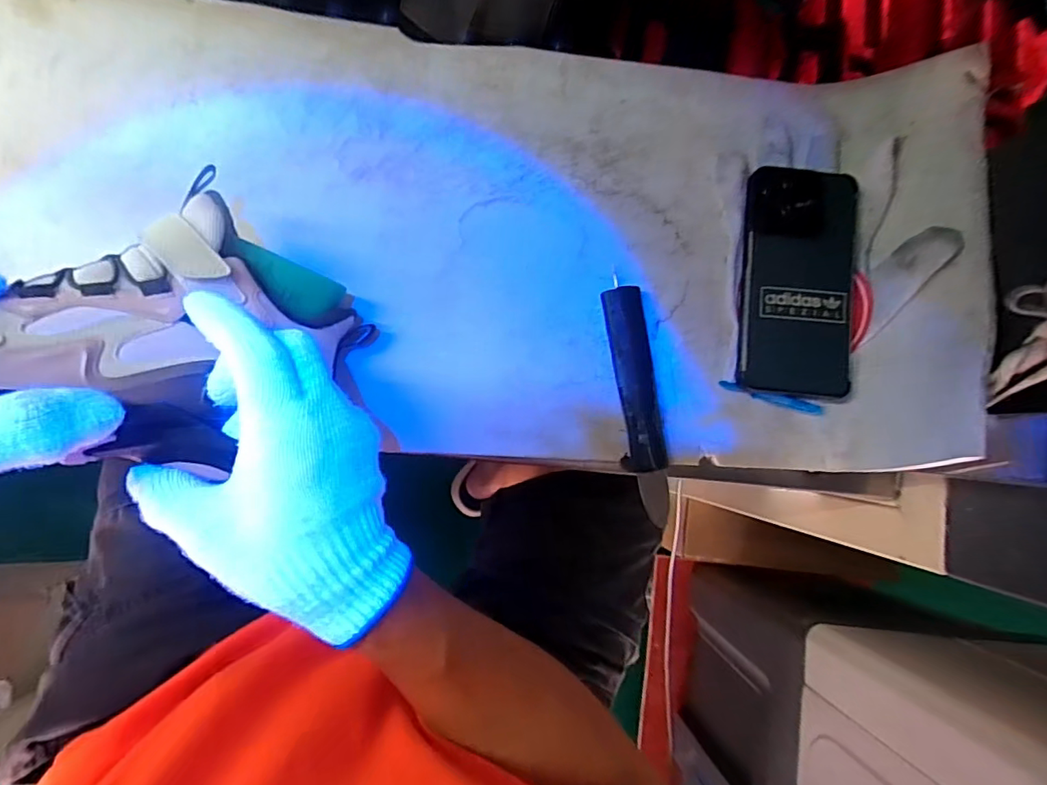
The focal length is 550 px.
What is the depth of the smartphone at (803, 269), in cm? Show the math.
Opposite edges: (802, 169), (791, 396)
Actual size parallel to the image plane ≈ 16.5 cm
Size in the image = √((802 − 791)² + (396 − 169)²) = 227 px
Distance = focal length × actual size / size in the image = 550 × 16.5 / 227 = 40.0 cm
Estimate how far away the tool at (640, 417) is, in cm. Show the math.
Opposite edges: (622, 285), (653, 523)
Actual size parallel to the image plane ≈ 17.1 cm
Size in the image = √((653 − 622)² + (523 − 285)²) = 240 px
Distance = focal length × actual size / size in the image = 550 × 17.1 / 240 = 39.2 cm
